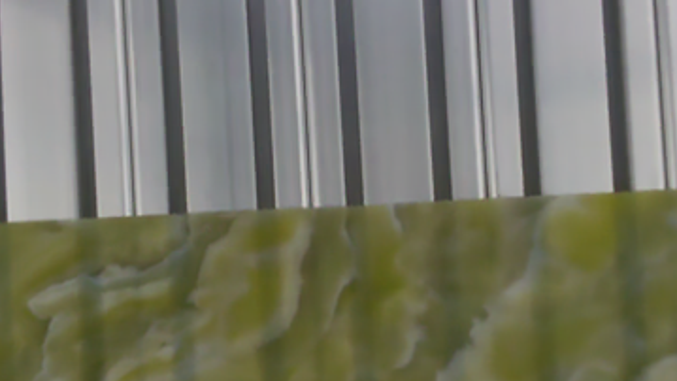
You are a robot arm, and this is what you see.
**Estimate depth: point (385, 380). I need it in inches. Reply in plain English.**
From the lens, point (385, 380) is about 14.4 in away.

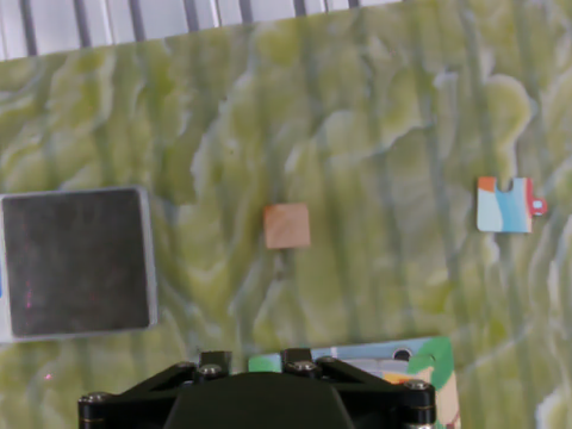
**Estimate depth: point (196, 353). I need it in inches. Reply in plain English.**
From the lens, point (196, 353) is about 15.2 in away.

